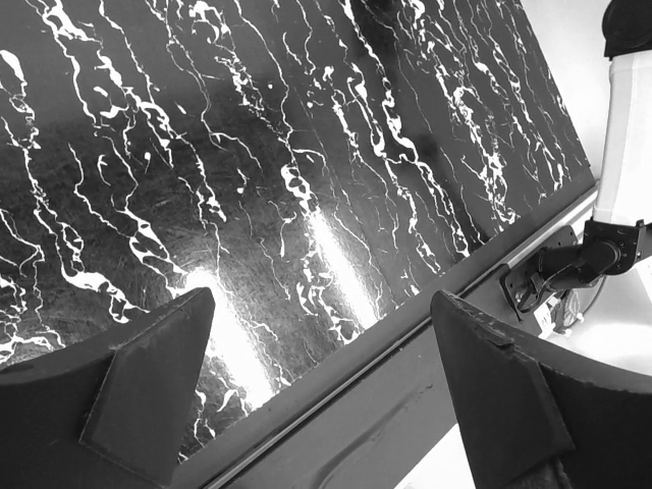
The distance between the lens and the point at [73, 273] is 12.8 inches.
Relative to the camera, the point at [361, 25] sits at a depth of 20.1 inches.
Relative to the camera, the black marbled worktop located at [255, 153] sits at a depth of 16.3 inches.
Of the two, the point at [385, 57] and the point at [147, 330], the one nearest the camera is the point at [147, 330].
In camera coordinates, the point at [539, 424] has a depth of 3.0 inches.
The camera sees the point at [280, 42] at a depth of 17.7 inches.
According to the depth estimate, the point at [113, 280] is 13.3 inches from the camera.
